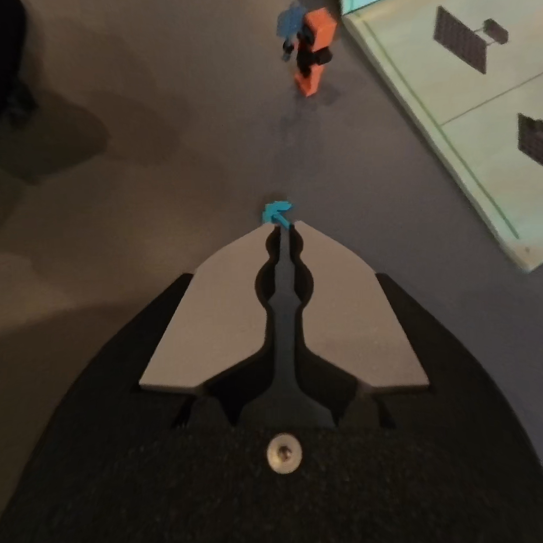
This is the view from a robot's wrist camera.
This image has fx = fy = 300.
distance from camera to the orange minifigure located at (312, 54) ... 14.9 centimetres
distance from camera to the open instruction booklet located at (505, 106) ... 17.6 centimetres
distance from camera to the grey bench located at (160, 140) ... 17.3 centimetres
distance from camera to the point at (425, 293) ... 16.3 centimetres
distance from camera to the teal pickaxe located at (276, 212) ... 16.5 centimetres
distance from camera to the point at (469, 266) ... 16.5 centimetres
